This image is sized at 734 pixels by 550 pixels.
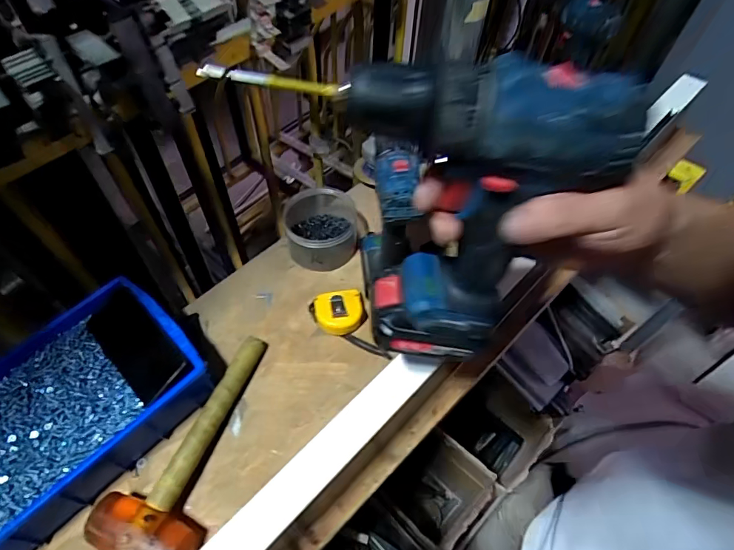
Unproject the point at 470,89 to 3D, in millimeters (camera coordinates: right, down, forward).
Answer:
(48, -90, 220)

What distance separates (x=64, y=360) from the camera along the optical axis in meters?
0.53

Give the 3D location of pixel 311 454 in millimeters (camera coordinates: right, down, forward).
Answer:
(-54, 167, 407)

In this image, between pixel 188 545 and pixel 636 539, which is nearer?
pixel 636 539

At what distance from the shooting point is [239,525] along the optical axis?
0.37 metres

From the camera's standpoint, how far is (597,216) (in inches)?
10.38

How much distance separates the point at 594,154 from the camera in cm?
24.0

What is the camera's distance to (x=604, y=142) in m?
0.24

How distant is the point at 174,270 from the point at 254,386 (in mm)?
425

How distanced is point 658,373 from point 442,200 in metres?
1.57

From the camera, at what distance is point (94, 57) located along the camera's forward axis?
45.7 cm

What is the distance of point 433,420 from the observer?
1.882 ft

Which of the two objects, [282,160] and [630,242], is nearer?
[630,242]

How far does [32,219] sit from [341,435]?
0.55m

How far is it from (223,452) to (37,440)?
21.1 centimetres

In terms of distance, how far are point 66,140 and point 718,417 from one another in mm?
1889

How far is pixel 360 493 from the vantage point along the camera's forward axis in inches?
20.21

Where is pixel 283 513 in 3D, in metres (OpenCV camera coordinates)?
(-0.073, 0.205, 0.373)

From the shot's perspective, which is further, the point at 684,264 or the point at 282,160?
the point at 282,160

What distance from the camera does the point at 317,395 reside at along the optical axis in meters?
0.58

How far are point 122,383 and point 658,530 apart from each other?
0.53m

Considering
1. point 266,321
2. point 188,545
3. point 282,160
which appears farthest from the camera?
point 282,160

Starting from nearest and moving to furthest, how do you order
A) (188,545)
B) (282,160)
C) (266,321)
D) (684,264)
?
(684,264)
(188,545)
(266,321)
(282,160)
